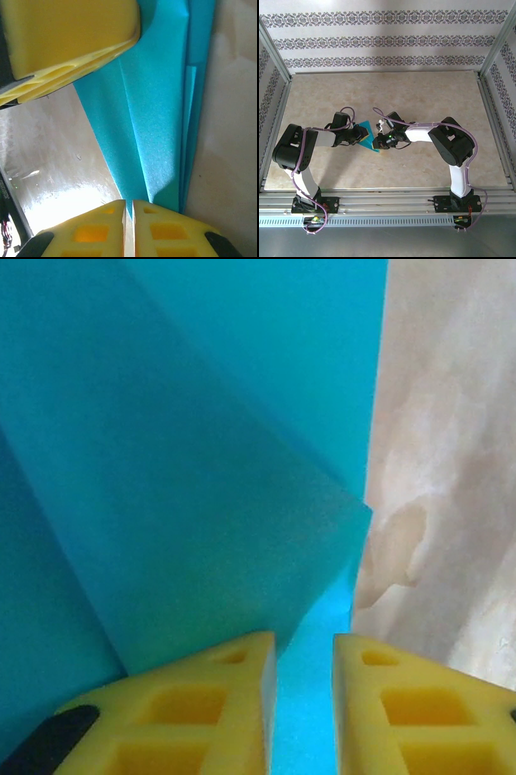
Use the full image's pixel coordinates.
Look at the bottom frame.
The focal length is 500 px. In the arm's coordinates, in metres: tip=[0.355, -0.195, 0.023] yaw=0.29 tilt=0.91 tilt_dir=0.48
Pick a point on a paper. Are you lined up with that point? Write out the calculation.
Paper: at (156, 421)
Spot straight below the gripper: (287, 649)
Gap right in the image ~ -0.023 m
Gap up in the image ~ 0.048 m
Image right, in the arm's axes = (cos(yaw), sin(yaw)) = (cos(0.29), sin(0.29)) = (0.958, 0.286)
Image up, in the arm's axes = (-sin(yaw), cos(yaw)) = (-0.286, 0.958)
Move = gap right * image right + gap up * image up = -0.023 * (0.958, 0.286) + 0.048 * (-0.286, 0.958) = (-0.036, 0.039) m
New position = tip + move = (0.355, -0.195) + (-0.036, 0.039) = (0.319, -0.156) m
Length of the move = sqrt((-0.036)**2 + 0.039**2) = 0.053 m
Lined up (within 0.02 m)? 0.053 >= 0.02, so no
